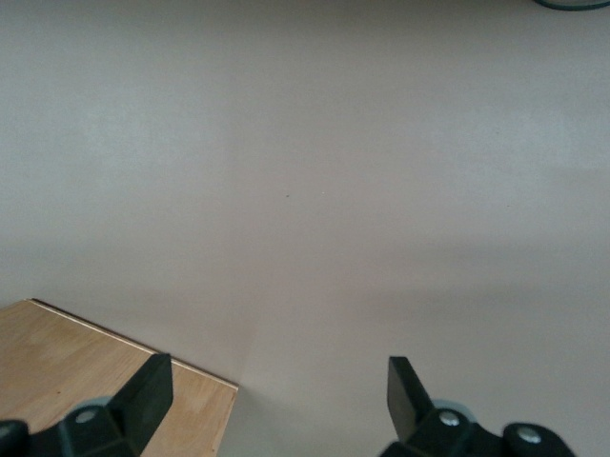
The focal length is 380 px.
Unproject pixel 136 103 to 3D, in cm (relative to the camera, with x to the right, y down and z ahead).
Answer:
(-25.1, -17.7, 54.8)

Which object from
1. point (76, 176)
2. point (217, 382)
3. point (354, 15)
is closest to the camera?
point (354, 15)

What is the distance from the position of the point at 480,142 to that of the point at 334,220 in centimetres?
23.5

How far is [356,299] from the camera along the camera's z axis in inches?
23.47

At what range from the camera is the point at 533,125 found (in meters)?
0.529

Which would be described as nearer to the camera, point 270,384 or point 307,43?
point 307,43

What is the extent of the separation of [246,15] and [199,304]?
1.423 ft

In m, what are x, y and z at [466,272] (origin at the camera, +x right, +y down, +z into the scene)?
(0.237, 0.072, 0.577)

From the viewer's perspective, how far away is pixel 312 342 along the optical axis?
24.38 inches

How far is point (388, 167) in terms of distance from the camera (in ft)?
1.792

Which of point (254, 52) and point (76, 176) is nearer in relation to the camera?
point (254, 52)

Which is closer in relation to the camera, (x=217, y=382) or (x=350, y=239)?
(x=350, y=239)

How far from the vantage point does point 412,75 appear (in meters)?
0.520

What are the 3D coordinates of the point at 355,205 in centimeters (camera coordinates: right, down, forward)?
(6.7, -3.0, 56.0)

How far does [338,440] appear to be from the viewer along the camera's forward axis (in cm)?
66.8

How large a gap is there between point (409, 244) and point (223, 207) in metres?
0.286

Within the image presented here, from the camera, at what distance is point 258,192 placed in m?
0.562

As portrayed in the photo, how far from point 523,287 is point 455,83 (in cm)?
32.1

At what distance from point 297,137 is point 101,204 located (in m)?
0.320

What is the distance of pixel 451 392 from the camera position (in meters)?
0.647

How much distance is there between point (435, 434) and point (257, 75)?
0.518m

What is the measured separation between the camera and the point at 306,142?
54.3 cm

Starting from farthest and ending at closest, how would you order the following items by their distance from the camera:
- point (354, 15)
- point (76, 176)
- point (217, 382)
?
point (217, 382)
point (76, 176)
point (354, 15)
